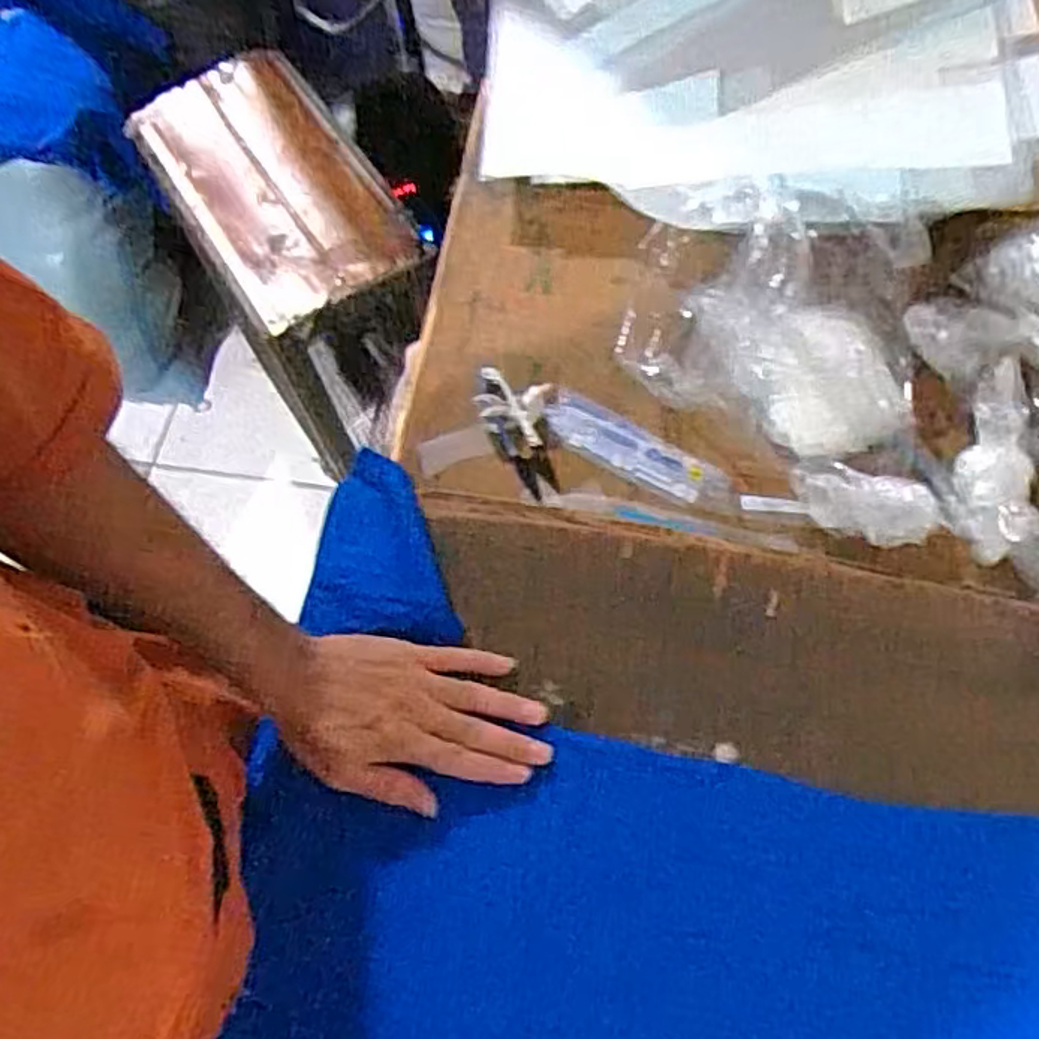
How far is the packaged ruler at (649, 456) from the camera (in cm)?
70.9
